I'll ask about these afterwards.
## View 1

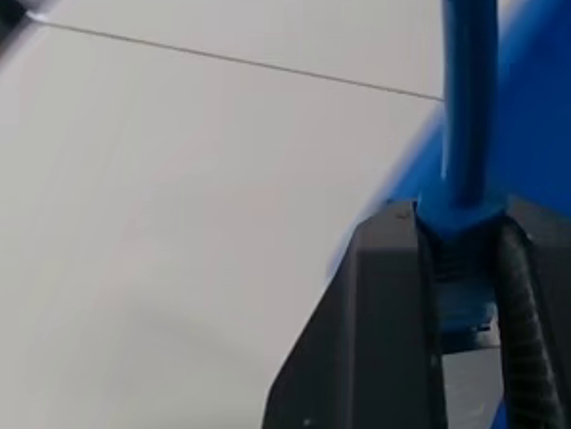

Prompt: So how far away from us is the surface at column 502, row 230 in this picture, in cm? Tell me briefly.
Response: About 8.6 cm from the camera.

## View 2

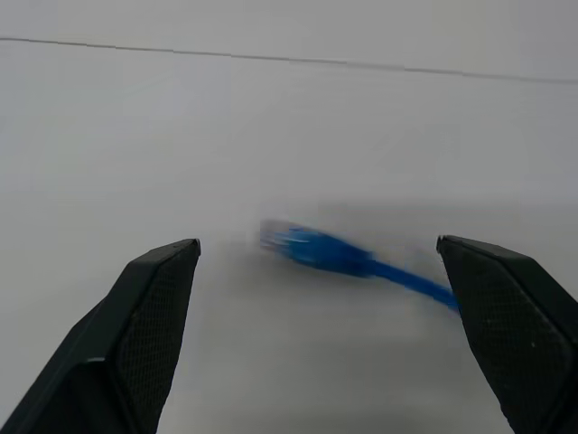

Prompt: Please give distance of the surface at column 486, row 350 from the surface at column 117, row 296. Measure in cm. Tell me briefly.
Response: Around 7.8 cm.

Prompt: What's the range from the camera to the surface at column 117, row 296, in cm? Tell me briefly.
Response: Around 6.6 cm.

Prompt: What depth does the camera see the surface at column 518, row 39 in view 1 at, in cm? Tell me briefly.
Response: Roughly 18.5 cm from the viewpoint.

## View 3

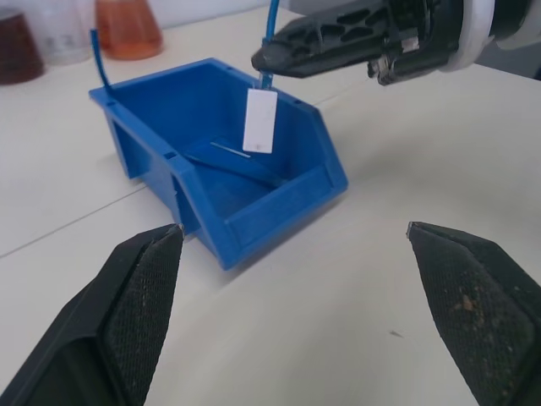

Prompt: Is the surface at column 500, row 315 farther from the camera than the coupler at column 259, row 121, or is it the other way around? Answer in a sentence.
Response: The coupler at column 259, row 121 is more distant.

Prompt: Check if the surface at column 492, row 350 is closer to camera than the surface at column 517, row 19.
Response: yes

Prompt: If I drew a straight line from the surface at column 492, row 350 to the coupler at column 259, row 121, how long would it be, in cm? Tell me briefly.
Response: 17.8 cm

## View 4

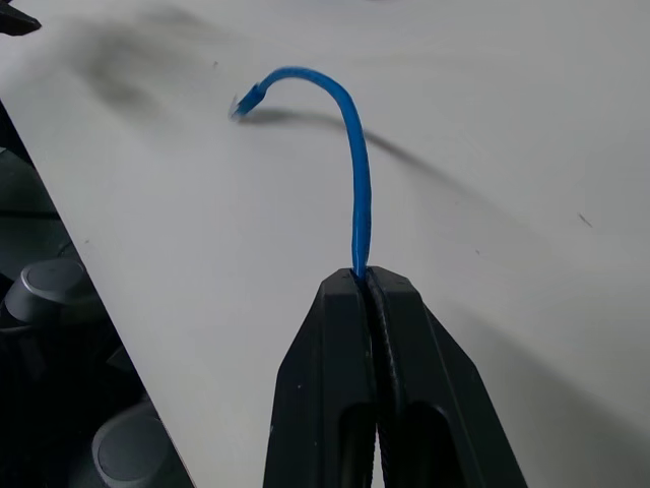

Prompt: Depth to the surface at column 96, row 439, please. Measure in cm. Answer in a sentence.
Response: The depth is 36.4 cm.

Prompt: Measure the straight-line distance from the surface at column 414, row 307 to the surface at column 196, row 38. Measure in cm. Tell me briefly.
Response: Looks like 31.7 cm.

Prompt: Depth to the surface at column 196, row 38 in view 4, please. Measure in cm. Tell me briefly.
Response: Close to 31.3 cm.

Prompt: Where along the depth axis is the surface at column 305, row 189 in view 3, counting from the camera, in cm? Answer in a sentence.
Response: I'd say 23.2 cm.

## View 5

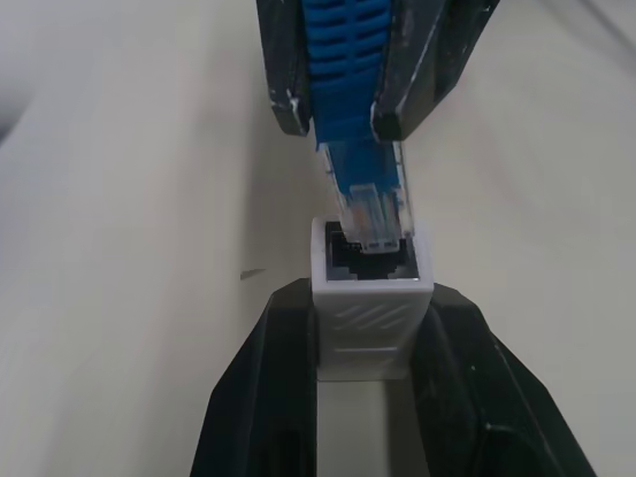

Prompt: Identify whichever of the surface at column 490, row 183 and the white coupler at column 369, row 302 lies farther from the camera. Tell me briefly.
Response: Probably the surface at column 490, row 183.

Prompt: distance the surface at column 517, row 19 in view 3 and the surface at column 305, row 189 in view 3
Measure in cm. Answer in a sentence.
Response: I'd say 14.6 cm.

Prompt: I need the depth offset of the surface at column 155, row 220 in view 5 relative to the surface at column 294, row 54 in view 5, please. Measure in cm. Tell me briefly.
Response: 6.5 cm more distance.

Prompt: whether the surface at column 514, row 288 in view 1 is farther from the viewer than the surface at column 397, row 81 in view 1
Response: no

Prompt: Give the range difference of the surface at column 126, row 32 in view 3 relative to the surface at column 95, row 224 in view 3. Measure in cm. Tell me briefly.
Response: Roughly 23.1 cm farther from the camera.

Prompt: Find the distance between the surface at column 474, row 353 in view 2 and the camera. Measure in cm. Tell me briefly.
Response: Approximately 8.3 cm.

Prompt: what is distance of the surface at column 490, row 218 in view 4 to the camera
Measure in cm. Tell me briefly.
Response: About 17.3 cm from the camera.

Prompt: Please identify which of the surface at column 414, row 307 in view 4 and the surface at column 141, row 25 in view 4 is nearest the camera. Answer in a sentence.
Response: Pretty sure it's the surface at column 414, row 307 in view 4.

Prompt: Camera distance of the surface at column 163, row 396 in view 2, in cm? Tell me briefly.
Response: About 7.2 cm from the camera.

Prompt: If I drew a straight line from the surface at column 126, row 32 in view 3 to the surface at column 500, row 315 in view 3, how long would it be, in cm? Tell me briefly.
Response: 57.8 cm

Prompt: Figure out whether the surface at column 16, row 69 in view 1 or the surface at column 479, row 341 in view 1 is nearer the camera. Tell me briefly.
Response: The surface at column 479, row 341 in view 1, I think.

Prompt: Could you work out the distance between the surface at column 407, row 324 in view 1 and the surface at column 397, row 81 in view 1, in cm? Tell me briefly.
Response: 28.5 cm

